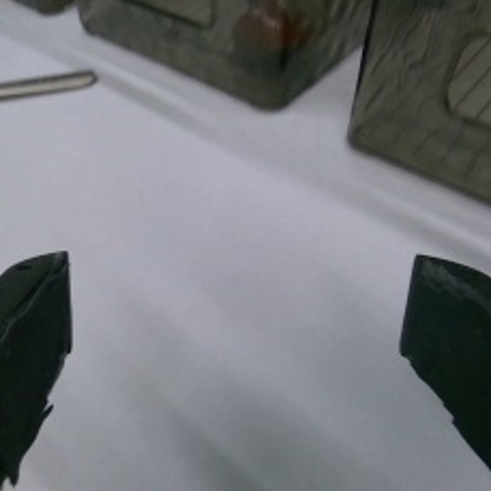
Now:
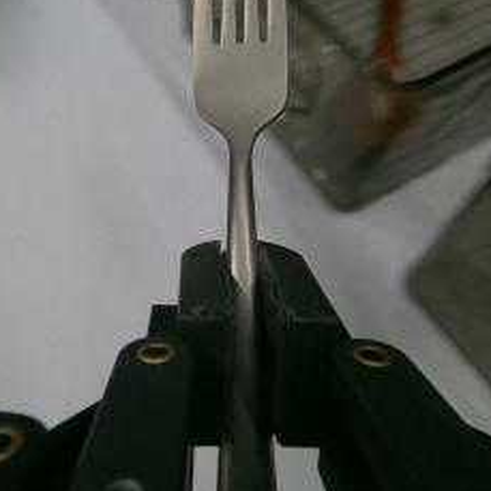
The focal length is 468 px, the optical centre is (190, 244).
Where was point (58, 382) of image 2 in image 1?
hidden
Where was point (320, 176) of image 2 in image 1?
[243, 83]
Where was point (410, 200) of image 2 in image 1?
[327, 89]
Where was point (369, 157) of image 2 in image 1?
[279, 26]
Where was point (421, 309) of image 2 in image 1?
[372, 156]
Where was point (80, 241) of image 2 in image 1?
[26, 194]
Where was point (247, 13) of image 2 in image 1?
out of view
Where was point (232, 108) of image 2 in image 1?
out of view
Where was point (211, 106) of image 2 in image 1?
out of view
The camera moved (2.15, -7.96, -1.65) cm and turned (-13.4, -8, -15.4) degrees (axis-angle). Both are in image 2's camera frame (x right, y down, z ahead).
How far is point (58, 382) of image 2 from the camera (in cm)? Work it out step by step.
Same point in image 1: hidden, so can't triangulate
Depth by eye ≈ 18.2 cm
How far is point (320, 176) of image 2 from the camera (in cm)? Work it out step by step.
Same point in image 1: (243, 83)
Lens distortion: small
Without the rotation = (243, 83) rotated by (13.4, 8, 15.4) degrees = (384, -26)
Disparity in y = -26 - 176 = -202 px
Pixels from centre = -26 - 244 = -270 px
Depth = (focal length × move down - pixels from centre × move ahead) / disparity = (468 × (-7.96) - (-270) × (-1.65)) / (-202) = (-3725.28 - 445.5) / (-202) = -4170.78 / (-202) = 20.6 cm
